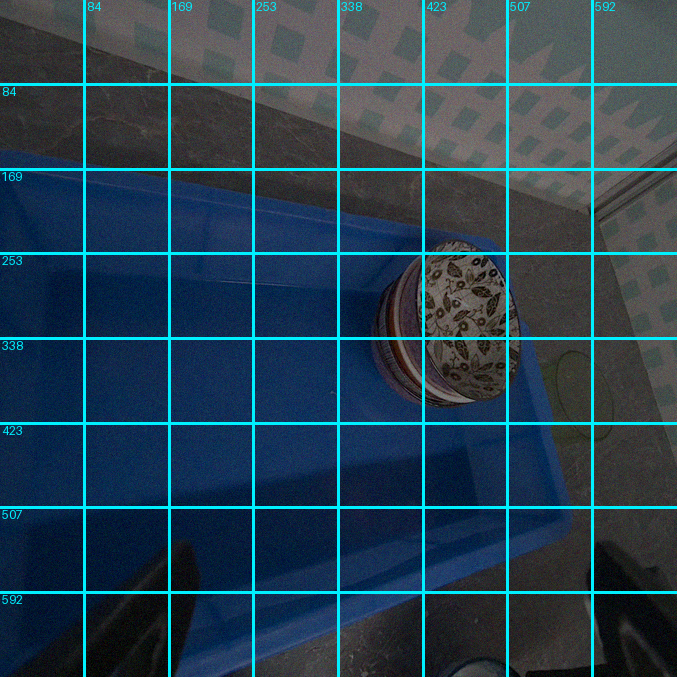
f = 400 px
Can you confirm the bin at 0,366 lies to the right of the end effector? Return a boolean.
false
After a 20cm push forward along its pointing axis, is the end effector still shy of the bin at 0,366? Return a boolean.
false
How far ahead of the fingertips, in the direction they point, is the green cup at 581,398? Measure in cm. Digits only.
24.9
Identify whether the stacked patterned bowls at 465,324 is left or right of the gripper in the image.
right
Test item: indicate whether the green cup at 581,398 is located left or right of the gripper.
right
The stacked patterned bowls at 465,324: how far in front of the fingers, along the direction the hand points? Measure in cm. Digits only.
26.0
